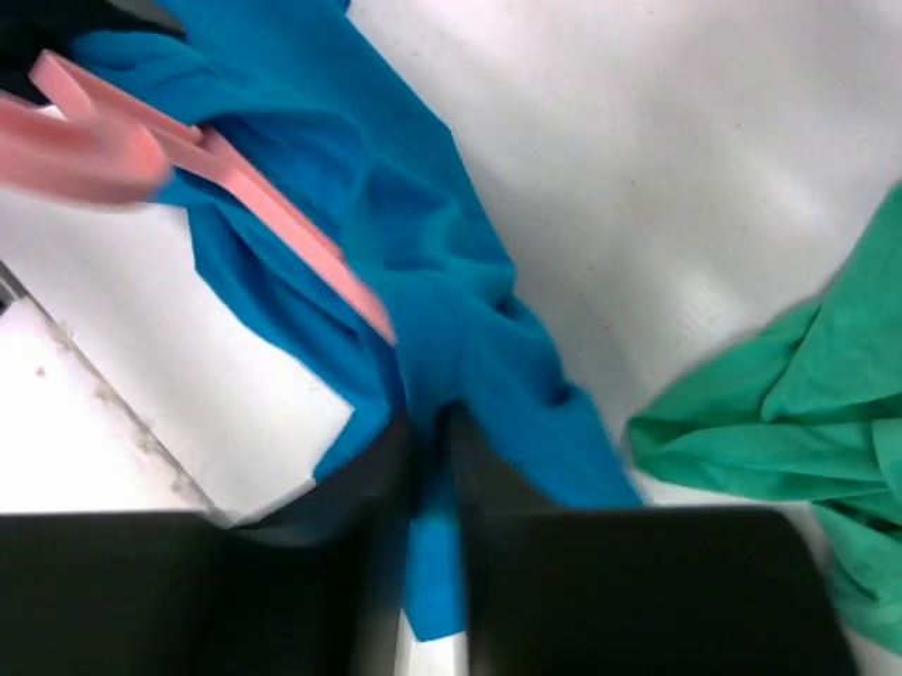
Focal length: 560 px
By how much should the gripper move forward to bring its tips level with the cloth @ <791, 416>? 7.0 centimeters
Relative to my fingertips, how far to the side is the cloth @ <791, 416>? right by 17.8 centimeters
